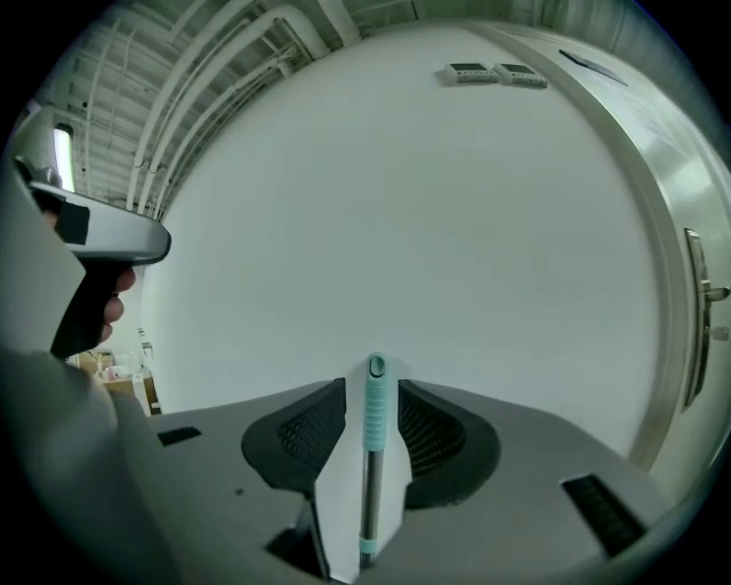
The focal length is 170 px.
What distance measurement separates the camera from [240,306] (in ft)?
0.812

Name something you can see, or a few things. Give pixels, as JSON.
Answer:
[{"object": "pole", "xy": [374, 434]}]

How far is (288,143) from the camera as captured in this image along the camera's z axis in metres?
0.288

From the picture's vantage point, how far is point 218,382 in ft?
0.818

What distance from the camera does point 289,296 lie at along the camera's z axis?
0.711ft

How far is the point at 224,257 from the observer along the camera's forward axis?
0.287 m

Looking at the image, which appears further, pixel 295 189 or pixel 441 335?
pixel 295 189

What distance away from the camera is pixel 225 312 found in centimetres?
26.2

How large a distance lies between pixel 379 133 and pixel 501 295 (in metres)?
0.277

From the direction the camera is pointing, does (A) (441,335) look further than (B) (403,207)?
No

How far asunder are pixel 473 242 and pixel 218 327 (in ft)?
1.387

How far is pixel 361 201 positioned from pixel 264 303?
0.195 m

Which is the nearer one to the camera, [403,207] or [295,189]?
[403,207]

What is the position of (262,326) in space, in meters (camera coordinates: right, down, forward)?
(-0.154, 0.049, 0.225)

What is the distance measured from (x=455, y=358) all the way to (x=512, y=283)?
0.090 metres

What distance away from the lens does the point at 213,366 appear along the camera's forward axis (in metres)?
0.257

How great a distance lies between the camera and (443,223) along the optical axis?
0.538 feet

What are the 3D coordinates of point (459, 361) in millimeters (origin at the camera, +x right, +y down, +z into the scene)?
(87, 65, 146)
